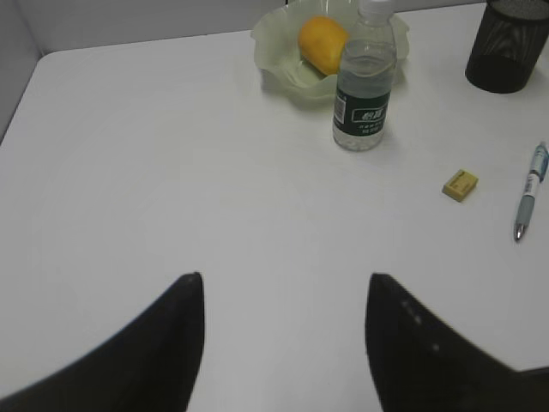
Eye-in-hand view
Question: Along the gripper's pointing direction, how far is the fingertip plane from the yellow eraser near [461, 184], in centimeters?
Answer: 31.7 centimeters

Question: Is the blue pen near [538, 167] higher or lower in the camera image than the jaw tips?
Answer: higher

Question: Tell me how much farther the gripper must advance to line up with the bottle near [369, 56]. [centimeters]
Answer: 33.4 centimeters

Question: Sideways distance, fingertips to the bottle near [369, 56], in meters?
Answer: right by 0.087 meters

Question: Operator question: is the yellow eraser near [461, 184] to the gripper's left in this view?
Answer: nope

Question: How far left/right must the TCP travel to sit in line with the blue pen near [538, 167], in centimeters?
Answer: right by 27.5 centimeters

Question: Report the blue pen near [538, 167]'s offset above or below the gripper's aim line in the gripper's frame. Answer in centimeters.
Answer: down by 6.3 centimeters

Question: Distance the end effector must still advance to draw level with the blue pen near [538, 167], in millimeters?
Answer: 334 millimeters

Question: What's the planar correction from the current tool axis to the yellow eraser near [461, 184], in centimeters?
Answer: right by 19.0 centimeters, down by 7.5 centimeters

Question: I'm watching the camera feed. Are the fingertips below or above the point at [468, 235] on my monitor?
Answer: below

